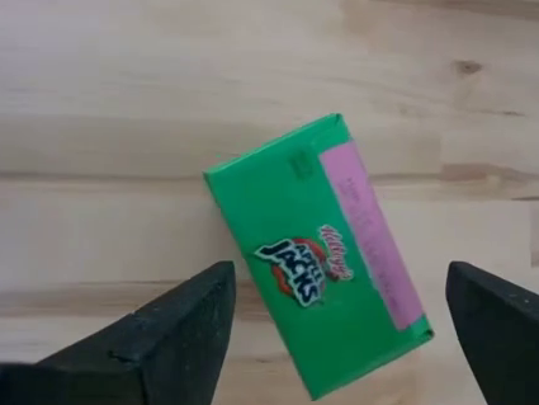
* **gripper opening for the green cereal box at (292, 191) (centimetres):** 4
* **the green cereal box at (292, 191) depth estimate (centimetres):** 11
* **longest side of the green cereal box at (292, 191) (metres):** 0.07
